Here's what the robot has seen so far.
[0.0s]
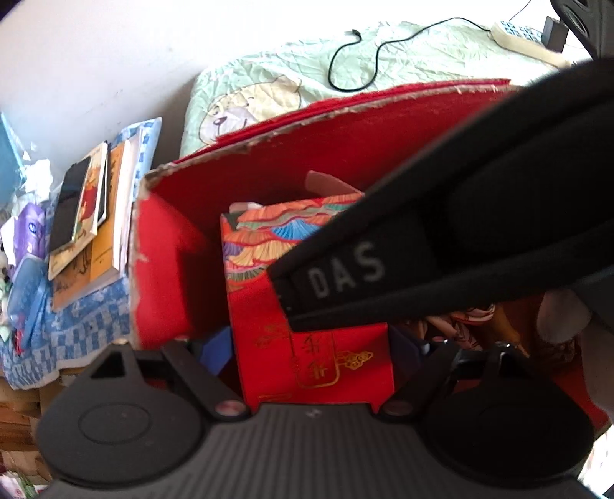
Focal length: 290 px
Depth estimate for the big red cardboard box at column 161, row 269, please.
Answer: 5.5 inches
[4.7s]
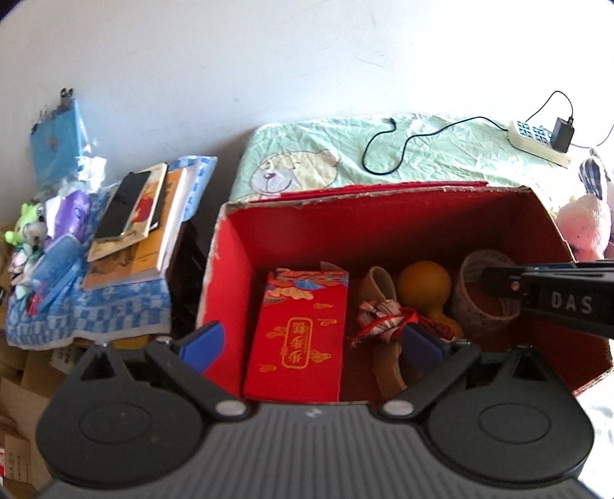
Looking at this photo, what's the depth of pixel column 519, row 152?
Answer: 18.1 inches
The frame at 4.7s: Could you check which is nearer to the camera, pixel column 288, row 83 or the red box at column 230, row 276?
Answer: the red box at column 230, row 276
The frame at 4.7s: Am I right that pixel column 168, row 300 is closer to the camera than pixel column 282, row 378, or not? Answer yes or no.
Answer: no
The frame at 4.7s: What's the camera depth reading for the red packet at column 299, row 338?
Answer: 9.5 inches
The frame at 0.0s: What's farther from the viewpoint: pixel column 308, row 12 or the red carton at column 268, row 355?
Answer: pixel column 308, row 12
